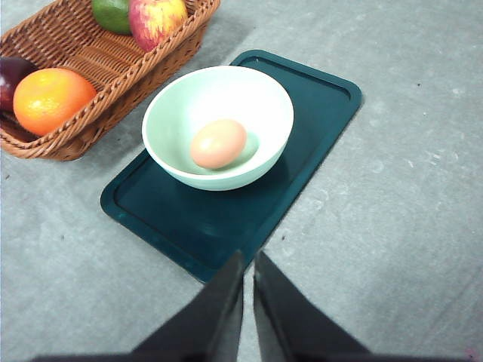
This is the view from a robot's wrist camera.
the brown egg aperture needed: 5.6cm
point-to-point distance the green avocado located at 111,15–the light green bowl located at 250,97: 23.5cm
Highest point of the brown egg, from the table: 4.2cm
